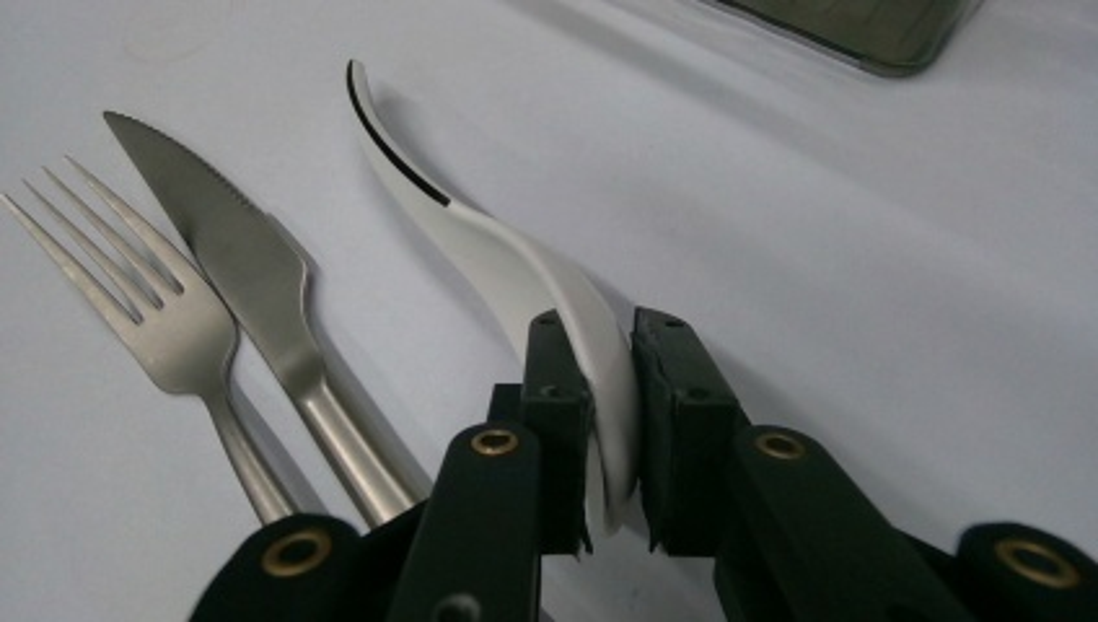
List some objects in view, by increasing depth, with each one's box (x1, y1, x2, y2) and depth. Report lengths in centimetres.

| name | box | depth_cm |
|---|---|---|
| silver metal fork | [3, 158, 300, 524] | 13.8 |
| silver metal knife | [104, 111, 425, 529] | 14.0 |

